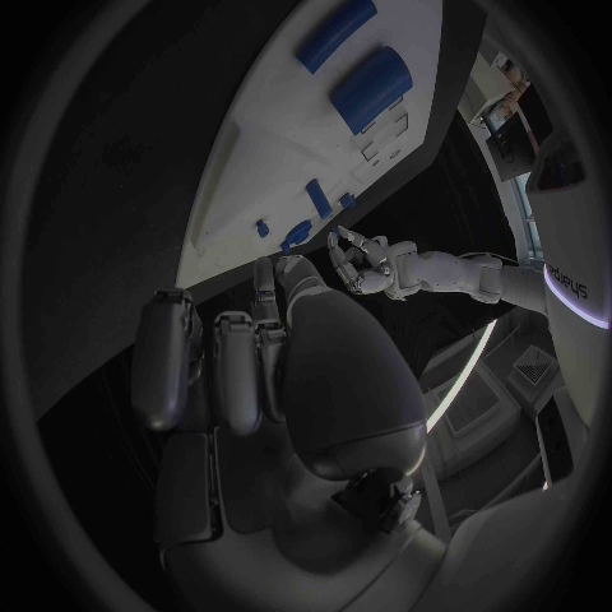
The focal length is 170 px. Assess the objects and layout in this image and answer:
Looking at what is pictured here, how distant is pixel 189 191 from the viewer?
109 millimetres

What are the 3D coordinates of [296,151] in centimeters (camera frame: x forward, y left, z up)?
(12.2, 0.4, 10.3)

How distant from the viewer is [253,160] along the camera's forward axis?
0.102 metres

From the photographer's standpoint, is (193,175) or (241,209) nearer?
(193,175)

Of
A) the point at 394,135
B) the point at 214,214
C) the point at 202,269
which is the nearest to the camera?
the point at 214,214

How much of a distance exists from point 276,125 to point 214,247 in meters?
0.139

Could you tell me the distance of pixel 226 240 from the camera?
169 millimetres

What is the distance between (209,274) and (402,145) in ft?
1.212

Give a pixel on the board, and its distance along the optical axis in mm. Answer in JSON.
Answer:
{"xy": [255, 166], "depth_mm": 109}

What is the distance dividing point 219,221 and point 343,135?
0.483 ft

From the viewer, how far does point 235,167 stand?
9.7cm

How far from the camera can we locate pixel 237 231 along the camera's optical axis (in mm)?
171

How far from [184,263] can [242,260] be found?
12.9 centimetres

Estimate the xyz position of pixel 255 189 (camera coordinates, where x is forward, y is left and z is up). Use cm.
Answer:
(13.2, 4.0, 8.0)

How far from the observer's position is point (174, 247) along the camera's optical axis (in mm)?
147

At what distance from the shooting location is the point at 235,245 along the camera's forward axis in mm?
226

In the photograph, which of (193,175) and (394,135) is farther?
(394,135)

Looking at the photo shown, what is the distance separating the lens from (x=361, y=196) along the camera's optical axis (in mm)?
401
